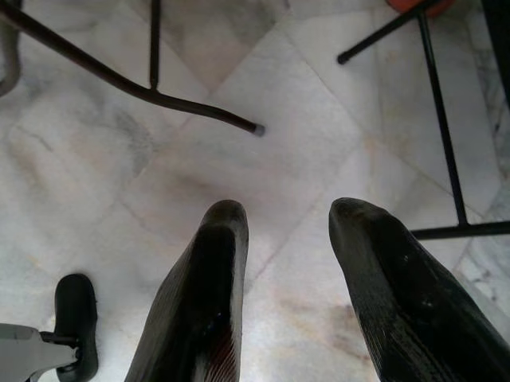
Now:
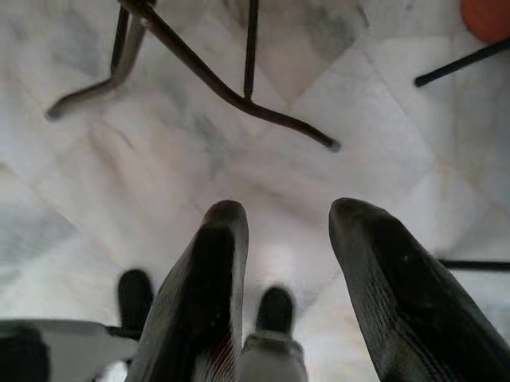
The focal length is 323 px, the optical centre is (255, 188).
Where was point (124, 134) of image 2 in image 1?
[41, 137]
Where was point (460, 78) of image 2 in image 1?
[383, 53]
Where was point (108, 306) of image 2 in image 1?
[37, 316]
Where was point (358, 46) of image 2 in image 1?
[280, 27]
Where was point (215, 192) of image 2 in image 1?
[142, 189]
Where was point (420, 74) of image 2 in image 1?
[342, 51]
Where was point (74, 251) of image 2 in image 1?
out of view
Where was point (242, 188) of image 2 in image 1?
[169, 181]
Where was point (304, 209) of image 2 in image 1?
[234, 197]
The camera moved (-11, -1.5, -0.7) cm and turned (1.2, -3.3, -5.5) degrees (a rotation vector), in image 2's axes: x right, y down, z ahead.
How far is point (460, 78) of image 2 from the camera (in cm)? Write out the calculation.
Same point in image 1: (383, 53)
Lens distortion: small
Corrected for the turn = (383, 53) rotated by (-1.2, 3.3, 5.5) degrees = (416, 71)
Shift in x = 416 - 460 = -44 px
Pixels from centre = 416 - 255 = 161 px
Depth = (focal length × move right - pixels from centre × move ahead) / shift = (323 × (-11) - 161 × (-0.7)) / (-44) = (-3553 - (-112.7)) / (-44) = -3440.3 / (-44) = 78.2 cm
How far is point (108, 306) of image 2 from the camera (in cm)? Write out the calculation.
Same point in image 1: (37, 316)
Lens distortion: small
Corrected for the turn = (37, 316) rotated by (-1.2, 3.3, 5.5) degrees = (50, 299)
Shift in x = 50 - 108 = -58 px
Pixels from centre = 50 - 255 = -205 px
Depth = (focal length × move right - pixels from centre × move ahead) / shift = (323 × (-11) - (-205) × (-0.7)) / (-58) = (-3553 - 143.5) / (-58) = -3696.5 / (-58) = 63.7 cm
